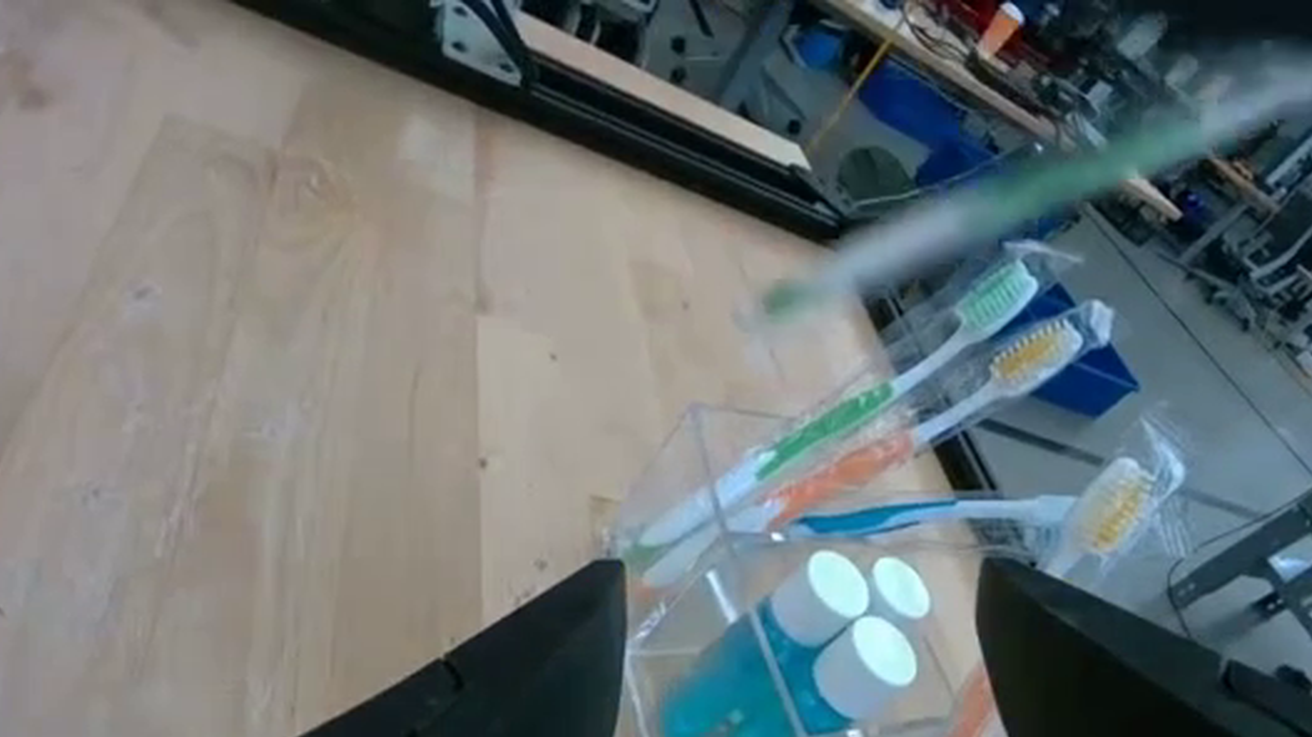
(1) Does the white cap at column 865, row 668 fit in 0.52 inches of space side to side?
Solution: No
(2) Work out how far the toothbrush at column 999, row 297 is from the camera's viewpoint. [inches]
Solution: 10.5 inches
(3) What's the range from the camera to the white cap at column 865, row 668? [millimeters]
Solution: 225 millimeters
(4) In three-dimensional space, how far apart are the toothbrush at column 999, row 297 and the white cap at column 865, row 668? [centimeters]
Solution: 13.1 centimeters
